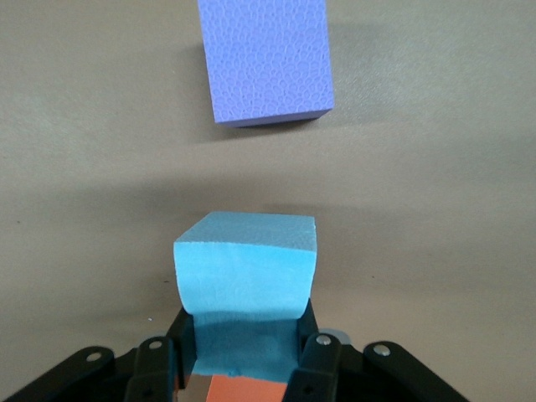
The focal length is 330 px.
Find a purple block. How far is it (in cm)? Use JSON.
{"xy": [264, 59], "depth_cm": 14.5}
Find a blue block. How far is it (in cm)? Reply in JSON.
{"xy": [248, 281], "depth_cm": 13.2}
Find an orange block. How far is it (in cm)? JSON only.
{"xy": [248, 389], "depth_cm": 23.1}
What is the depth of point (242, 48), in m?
0.14
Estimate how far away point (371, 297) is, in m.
0.23
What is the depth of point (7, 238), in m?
0.23
